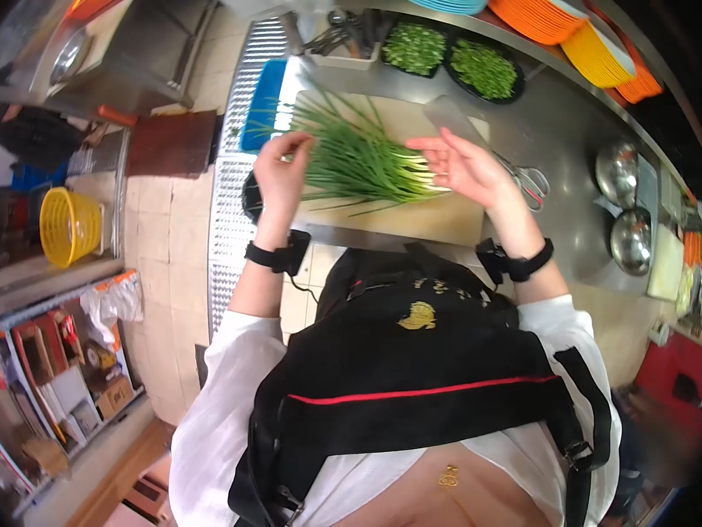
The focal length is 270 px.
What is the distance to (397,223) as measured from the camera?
514 millimetres

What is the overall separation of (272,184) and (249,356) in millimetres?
211

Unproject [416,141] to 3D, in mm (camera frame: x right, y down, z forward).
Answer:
(88, -158, 319)

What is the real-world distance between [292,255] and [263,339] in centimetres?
13.7

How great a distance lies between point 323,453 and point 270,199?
290 millimetres

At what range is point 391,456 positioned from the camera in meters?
0.140

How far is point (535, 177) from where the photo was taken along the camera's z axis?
51.3cm

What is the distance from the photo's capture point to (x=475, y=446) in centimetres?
13.7

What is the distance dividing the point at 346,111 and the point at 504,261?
1.312ft

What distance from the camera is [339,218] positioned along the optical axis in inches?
21.41

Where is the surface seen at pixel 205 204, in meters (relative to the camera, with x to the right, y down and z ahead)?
(-0.776, -0.321, 1.267)

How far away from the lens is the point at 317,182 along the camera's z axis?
51.6 cm

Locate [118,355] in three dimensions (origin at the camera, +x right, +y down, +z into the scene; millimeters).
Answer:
(-1555, 628, 1223)

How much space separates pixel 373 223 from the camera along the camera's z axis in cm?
52.8

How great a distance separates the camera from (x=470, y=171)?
0.307 m

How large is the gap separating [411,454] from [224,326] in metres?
0.300

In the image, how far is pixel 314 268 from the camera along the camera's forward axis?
1.353 m
